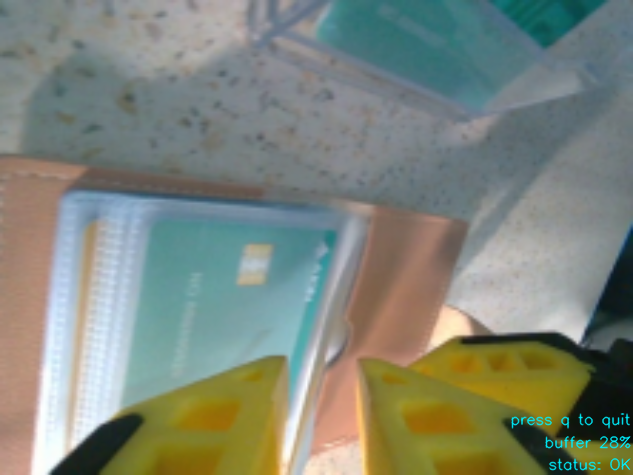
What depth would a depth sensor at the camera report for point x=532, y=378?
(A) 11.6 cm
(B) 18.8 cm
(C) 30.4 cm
A
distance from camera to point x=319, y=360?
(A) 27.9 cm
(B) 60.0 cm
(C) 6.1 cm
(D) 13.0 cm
D
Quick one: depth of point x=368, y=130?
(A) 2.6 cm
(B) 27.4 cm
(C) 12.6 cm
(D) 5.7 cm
C
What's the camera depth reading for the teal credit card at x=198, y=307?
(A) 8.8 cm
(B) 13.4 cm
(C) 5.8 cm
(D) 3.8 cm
A
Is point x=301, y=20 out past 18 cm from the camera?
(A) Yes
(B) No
B
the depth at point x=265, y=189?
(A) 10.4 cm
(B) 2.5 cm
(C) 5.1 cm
A
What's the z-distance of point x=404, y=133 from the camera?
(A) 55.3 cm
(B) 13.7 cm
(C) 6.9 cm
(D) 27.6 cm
B
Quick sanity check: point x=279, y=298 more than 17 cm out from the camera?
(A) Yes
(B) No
B
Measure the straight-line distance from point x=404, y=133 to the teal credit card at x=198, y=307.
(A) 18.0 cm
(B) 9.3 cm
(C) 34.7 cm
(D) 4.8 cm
B
